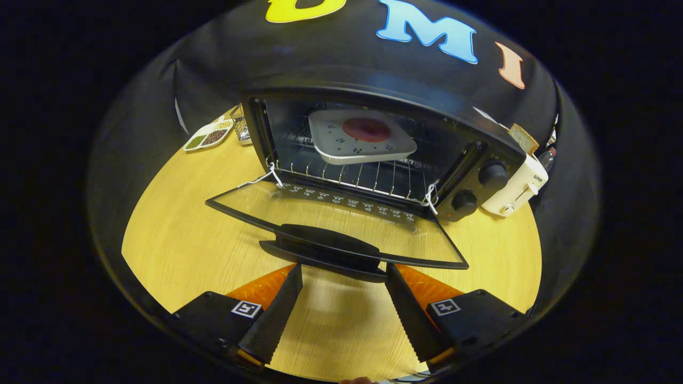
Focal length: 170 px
Pixel (371, 258) further away than pixel (232, 303)? Answer yes or no. -> Yes
what is distance of pixel (394, 201) to the camera
(Unit: cm) -> Around 23.4 cm
What's the range from the camera to pixel (371, 261) in cm? -> Around 12.6 cm
Estimate the true distance between pixel (371, 261) and pixel (450, 280). (Unit: cm) -> Around 14.4 cm
If I'm looking through this camera, how far away is pixel (318, 277) in cm? -> Around 16.7 cm
Guess how far pixel (353, 287) is from the lens. (Unit: cm) -> Around 16.2 cm
